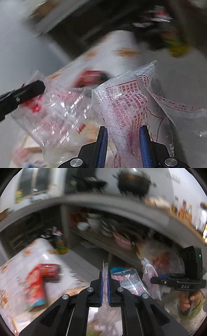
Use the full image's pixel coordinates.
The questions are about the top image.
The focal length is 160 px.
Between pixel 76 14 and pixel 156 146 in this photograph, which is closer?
pixel 156 146

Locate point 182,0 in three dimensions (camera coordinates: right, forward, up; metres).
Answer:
(0.454, 0.812, 0.517)

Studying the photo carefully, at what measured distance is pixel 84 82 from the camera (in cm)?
44.0

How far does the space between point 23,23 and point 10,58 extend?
16.00 inches

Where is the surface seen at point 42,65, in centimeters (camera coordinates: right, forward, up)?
(-44.2, 112.4, 13.5)

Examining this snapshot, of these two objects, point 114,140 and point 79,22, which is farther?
point 79,22

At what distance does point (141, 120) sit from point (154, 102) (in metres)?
0.022

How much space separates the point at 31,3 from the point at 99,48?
906mm

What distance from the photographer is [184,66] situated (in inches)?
38.08

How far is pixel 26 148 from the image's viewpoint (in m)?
0.525

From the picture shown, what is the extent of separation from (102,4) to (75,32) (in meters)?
0.441

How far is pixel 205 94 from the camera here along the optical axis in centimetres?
73.2

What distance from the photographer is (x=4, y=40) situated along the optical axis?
2.898 feet

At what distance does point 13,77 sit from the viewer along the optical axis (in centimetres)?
84.6

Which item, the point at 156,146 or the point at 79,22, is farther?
the point at 79,22

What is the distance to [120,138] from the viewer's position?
0.140 metres

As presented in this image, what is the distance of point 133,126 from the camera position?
0.468ft

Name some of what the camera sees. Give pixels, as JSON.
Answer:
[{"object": "crumpled clear printed bag", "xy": [129, 109]}]
